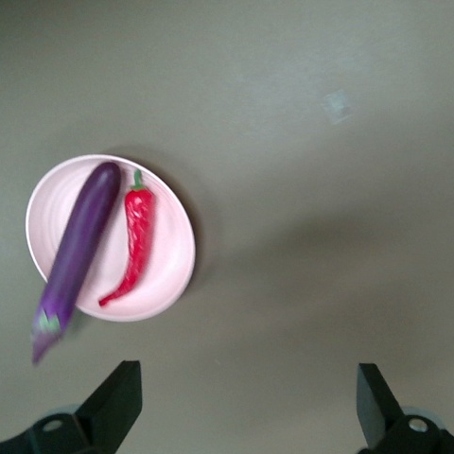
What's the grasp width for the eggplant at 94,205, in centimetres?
It's about 3.8 cm across.
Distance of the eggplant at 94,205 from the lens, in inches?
About 15.7 in.
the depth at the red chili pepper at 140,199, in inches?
The camera is 16.1 in from the red chili pepper at 140,199.
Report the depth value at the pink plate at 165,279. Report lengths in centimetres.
Roughly 45.4 cm from the viewpoint.
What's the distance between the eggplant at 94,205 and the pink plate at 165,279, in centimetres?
Around 12.1 cm.
